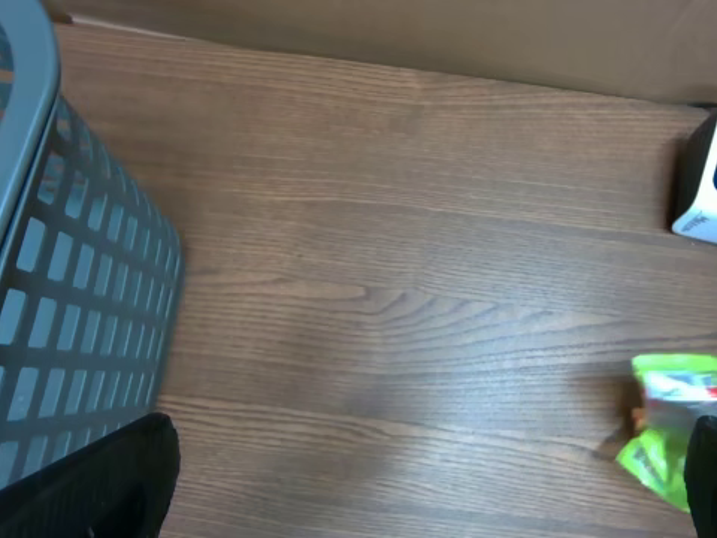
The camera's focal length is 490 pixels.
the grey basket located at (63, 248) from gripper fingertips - 277mm
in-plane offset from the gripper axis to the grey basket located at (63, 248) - left by 207mm, down by 37mm
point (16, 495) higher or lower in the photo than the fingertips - lower
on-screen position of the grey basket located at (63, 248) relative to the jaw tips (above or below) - above
